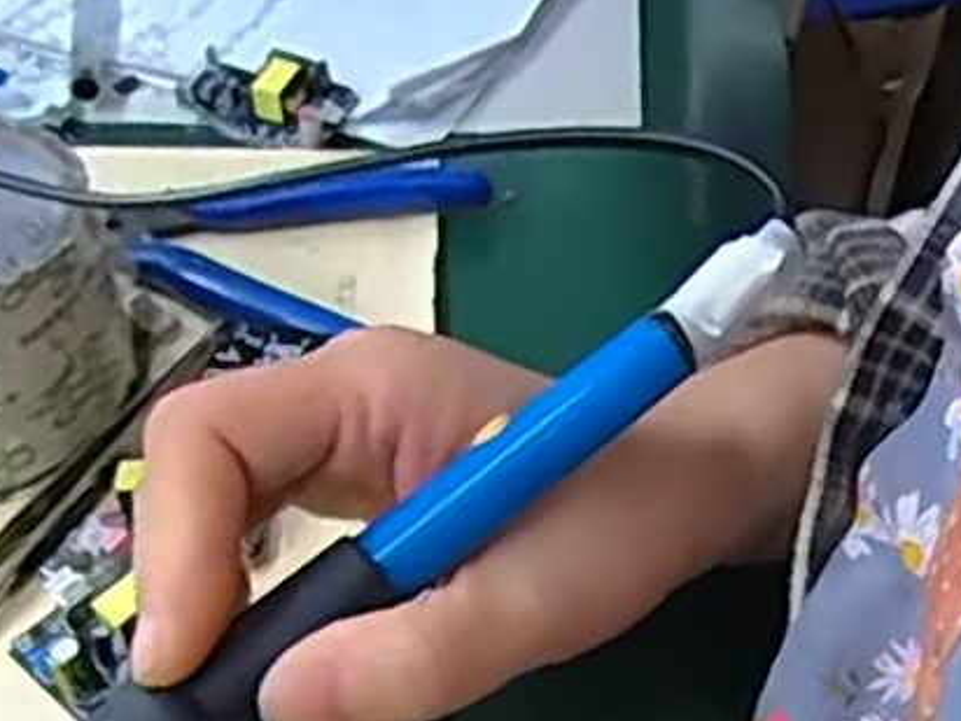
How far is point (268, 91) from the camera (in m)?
0.433
